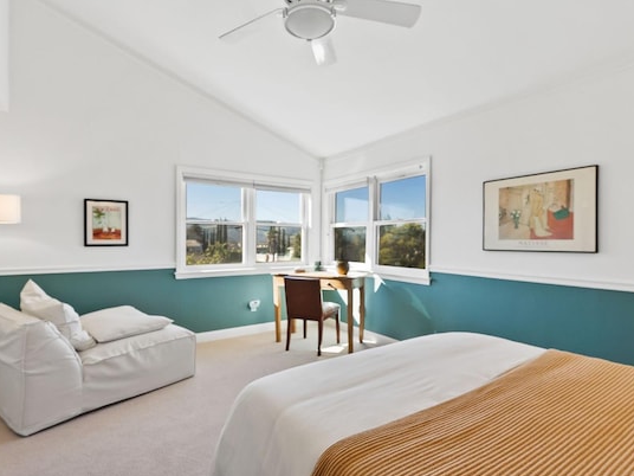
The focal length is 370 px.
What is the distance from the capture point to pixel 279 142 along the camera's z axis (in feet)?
15.6

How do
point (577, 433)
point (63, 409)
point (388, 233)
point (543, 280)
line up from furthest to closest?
point (388, 233)
point (543, 280)
point (63, 409)
point (577, 433)

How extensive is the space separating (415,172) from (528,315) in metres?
1.71

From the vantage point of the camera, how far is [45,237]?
335cm

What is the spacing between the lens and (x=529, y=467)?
3.00ft

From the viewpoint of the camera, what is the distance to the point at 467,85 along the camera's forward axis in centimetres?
304

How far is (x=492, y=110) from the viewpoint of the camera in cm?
321

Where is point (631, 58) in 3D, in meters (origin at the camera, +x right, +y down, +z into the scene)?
(1.99, -1.14, 2.43)

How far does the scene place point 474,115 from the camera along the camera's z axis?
3343mm

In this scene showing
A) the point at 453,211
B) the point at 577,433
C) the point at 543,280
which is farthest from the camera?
the point at 453,211

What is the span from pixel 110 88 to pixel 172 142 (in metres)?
0.74

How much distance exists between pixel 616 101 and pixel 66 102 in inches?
174

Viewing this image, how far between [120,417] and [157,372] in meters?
0.47

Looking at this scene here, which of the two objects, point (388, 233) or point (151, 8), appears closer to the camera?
point (151, 8)

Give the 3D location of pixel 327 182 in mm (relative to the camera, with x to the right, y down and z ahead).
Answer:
(132, -739, 5055)

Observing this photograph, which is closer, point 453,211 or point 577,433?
point 577,433

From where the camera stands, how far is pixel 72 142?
3478 millimetres

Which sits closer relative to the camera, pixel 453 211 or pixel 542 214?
pixel 542 214

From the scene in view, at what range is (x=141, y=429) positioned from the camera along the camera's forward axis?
231 centimetres

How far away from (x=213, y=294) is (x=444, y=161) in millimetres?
2852

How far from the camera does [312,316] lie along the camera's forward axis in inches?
149

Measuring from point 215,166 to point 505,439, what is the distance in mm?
3903

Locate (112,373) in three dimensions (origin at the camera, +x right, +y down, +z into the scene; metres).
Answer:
(-1.45, 0.96, 2.62)
